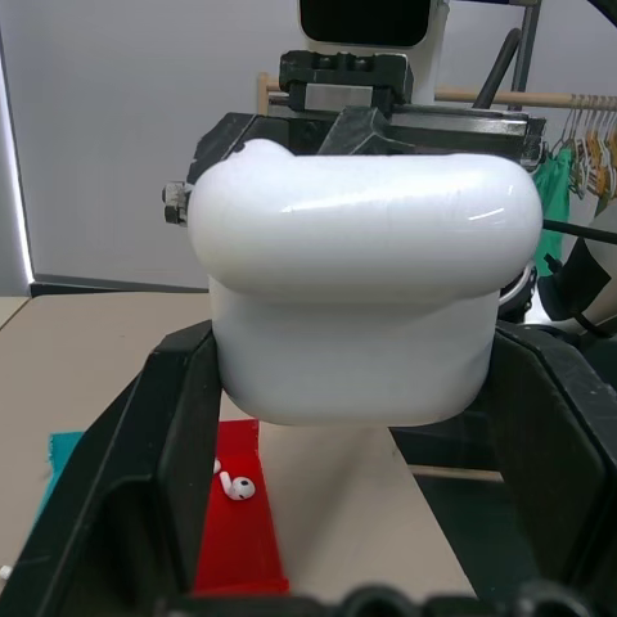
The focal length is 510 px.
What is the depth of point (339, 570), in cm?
27.7
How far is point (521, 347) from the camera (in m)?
0.082
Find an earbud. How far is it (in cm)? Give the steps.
Pixel: (241, 489)
Opposite edges: (221, 483), (253, 492)
Apparent size = sqrt((253 - 221)**2 + (492 - 483)**2) = 33 px
True size ~ 2.2 cm
Distance from the camera = focal length * true size / apparent size = 510 * 2.2 / 33 = 34.0 cm
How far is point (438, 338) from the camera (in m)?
0.083
